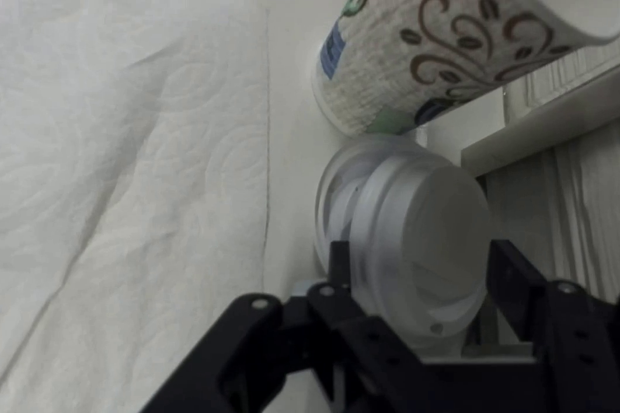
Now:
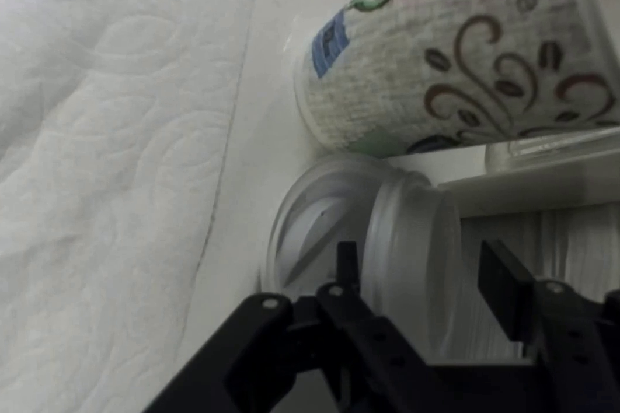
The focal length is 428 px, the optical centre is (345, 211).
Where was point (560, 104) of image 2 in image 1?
[511, 44]
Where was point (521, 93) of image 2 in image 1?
[480, 44]
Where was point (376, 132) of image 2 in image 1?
[384, 110]
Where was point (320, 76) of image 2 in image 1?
[330, 77]
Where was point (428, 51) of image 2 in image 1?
[402, 32]
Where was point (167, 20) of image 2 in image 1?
[206, 64]
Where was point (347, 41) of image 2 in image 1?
[344, 43]
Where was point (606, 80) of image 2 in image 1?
[536, 15]
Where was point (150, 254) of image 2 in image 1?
[228, 239]
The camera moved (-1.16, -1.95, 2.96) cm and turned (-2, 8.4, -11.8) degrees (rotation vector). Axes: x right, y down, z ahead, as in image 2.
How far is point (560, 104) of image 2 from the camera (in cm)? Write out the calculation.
Same point in image 1: (511, 44)
Lens distortion: small
Without the rotation = (511, 44) rotated by (2, -8.4, 11.8) degrees = (475, 65)
Parallax in x = 475 − 560 = -85 px
Pixels from centre = 475 − 345 = 130 px
Depth = (focal length × move right − pixels from centre × move ahead) ÷ parallax = (428 × (-1.16) − 130 × 2.96) ÷ (-85) = (-496.48 − 384.8) ÷ (-85) = -881.28 ÷ (-85) = 10.4 cm
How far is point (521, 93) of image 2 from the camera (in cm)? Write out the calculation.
Same point in image 1: (480, 44)
Lens distortion: small
Without the rotation = (480, 44) rotated by (2, -8.4, 11.8) degrees = (447, 58)
Parallax in x = 447 − 521 = -74 px
Pixels from centre = 447 − 345 = 102 px
Depth = (focal length × move right − pixels from centre × move ahead) ÷ parallax = (428 × (-1.16) − 102 × 2.96) ÷ (-74) = (-496.48 − 301.92) ÷ (-74) = -798.4 ÷ (-74) = 10.8 cm
